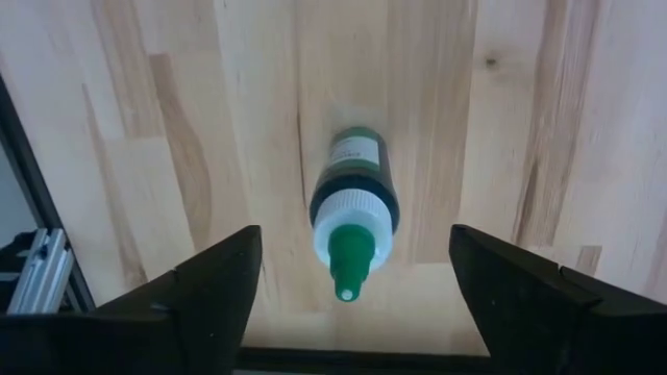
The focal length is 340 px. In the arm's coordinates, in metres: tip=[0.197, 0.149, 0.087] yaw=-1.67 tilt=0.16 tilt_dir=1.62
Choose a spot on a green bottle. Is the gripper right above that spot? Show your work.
Green bottle: pixel (353, 203)
Going straight down, the gripper lands at: (366, 245)
Offset right in the image ≈ -0.005 m
Offset up in the image ≈ 0.012 m
Image right, in the arm's axes = (cos(yaw), sin(yaw)) = (cos(-1.67), sin(-1.67)) = (-0.099, -0.995)
Image up, in the arm's axes = (-sin(yaw), cos(yaw)) = (0.995, -0.099)
Move = offset right × image right + offset up × image up = -0.005 × (-0.099, -0.995) + 0.012 × (0.995, -0.099) = (0.012, 0.004) m
New position = tip + move = (0.197, 0.149) + (0.012, 0.004) = (0.209, 0.153) m
Distance to move = √(0.012² + 0.004²) = 0.013 m
Lined up (within 0.02 m)? 0.013 < 0.02, so yes
